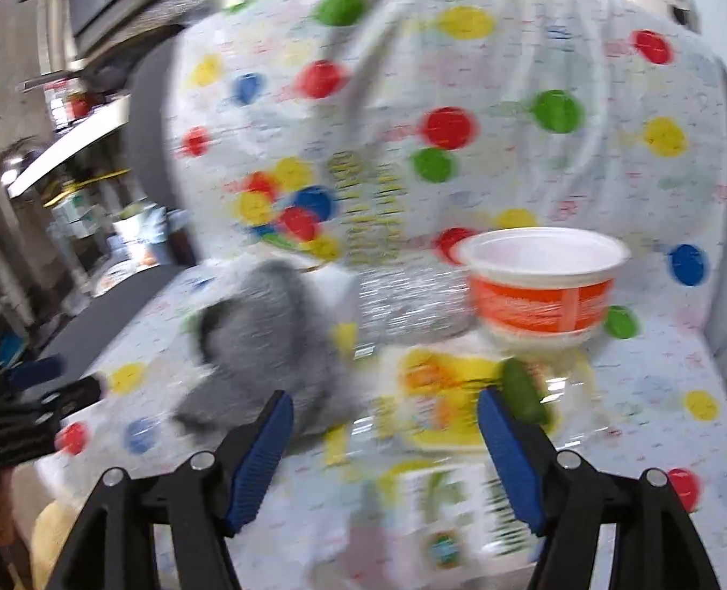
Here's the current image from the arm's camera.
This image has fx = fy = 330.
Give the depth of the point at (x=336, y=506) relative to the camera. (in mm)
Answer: 170 millimeters.
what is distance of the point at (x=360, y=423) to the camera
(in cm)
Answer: 20.8 centimeters.
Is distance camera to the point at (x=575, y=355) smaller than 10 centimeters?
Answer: No.
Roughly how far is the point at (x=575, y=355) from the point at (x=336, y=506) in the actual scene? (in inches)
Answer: 9.2 inches.
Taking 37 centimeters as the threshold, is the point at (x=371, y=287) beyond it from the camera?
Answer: No.
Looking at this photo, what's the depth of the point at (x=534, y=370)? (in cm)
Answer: 21.9 centimeters.
